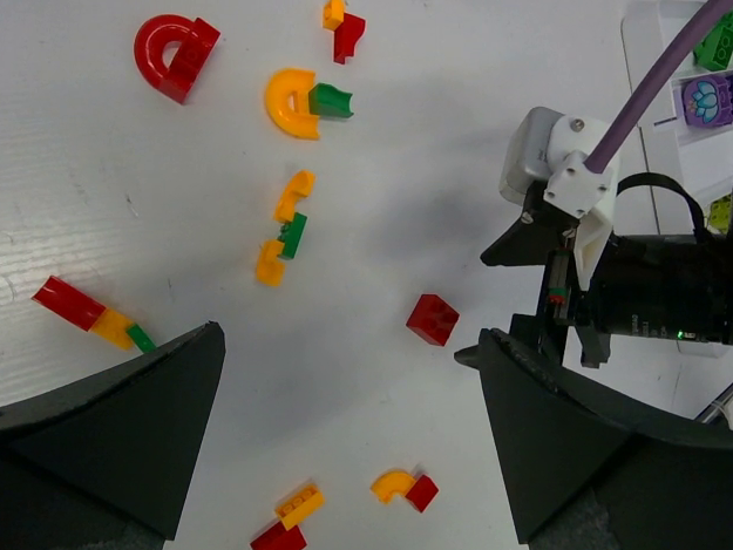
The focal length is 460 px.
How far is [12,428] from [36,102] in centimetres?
26.0

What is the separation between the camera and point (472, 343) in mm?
418

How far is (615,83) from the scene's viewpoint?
0.543 meters

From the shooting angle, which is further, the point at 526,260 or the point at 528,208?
the point at 526,260

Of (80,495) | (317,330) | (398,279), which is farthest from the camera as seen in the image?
(398,279)

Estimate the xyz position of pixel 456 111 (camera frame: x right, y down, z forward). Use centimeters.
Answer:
(8.1, -14.7, 41.4)

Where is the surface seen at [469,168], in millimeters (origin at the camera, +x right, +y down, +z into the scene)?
(94, -98, 420)

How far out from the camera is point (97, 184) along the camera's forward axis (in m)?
0.270

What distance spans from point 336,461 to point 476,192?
263 millimetres

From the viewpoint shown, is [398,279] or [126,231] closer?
[126,231]

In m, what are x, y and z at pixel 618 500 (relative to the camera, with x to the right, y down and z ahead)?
(0.037, 0.033, 0.066)

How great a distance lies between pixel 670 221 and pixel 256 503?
0.579 metres

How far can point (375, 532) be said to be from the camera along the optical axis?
0.362 metres

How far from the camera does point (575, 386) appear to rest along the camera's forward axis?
94 mm

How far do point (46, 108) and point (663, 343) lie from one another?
68.2cm

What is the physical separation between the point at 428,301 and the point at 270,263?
14.0 centimetres

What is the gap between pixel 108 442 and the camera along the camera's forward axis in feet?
0.281

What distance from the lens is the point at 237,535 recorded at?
307mm

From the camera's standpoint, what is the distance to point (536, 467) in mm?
99

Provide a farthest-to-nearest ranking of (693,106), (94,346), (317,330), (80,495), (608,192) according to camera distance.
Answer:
(693,106)
(317,330)
(94,346)
(608,192)
(80,495)

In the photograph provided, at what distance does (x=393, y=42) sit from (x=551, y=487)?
373mm

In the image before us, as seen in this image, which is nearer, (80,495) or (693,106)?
(80,495)

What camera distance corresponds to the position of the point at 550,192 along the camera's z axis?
0.194 m
